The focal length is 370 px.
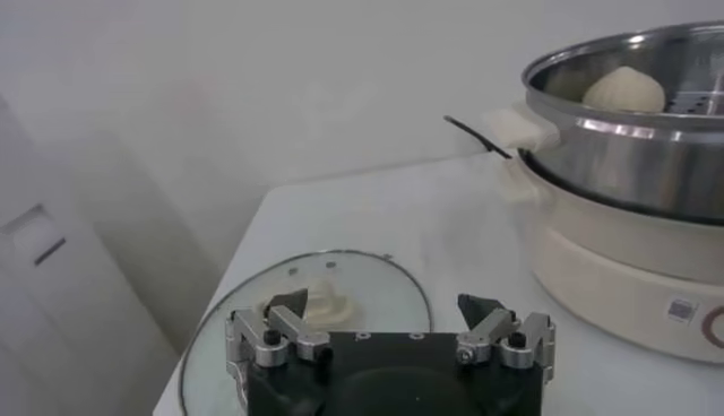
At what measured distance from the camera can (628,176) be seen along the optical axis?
0.267 meters

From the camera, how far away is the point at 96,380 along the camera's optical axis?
684 millimetres

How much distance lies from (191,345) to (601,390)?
432mm

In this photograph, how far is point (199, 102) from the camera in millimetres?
703

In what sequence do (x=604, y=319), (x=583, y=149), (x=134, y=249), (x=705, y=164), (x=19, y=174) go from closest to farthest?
(x=705, y=164), (x=583, y=149), (x=604, y=319), (x=19, y=174), (x=134, y=249)

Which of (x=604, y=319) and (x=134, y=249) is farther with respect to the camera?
(x=134, y=249)

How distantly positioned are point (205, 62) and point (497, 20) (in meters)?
0.509

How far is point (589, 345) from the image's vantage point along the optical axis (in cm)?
35.3

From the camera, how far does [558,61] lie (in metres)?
0.413

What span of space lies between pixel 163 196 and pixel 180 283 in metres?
0.263

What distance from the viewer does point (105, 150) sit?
30.01 inches

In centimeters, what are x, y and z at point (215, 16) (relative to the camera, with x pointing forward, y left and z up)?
(62.4, 25.2, 32.7)

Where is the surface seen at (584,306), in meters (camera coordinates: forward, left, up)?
(0.357, -0.213, -0.094)

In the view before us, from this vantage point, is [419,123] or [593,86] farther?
[419,123]

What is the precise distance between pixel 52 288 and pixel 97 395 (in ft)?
0.718

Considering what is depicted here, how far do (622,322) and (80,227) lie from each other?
0.849 metres

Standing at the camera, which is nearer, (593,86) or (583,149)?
(583,149)

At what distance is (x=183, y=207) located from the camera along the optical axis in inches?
32.62

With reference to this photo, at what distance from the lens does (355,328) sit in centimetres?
41.8

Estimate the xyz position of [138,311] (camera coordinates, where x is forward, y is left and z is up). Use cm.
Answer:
(80.1, 49.1, -22.0)

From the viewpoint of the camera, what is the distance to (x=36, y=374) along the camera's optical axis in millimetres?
586

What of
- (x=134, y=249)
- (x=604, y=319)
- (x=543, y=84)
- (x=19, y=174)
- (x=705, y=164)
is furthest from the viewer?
(x=134, y=249)

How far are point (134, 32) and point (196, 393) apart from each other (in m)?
0.608
